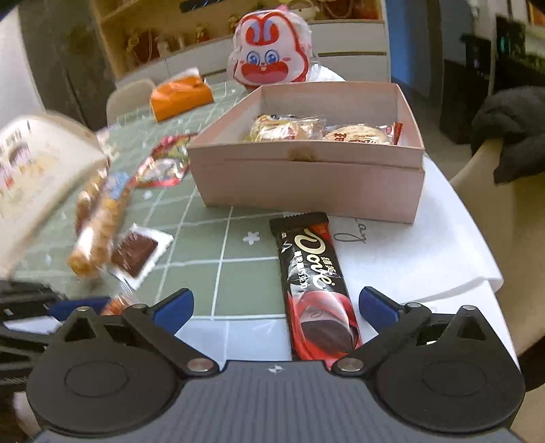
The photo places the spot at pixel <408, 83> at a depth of 260.7 cm.
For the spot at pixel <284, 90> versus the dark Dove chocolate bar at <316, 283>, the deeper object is the spot at pixel <284, 90>.
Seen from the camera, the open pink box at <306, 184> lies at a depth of 20.0 cm.
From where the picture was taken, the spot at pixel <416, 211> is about 18.0 cm away.
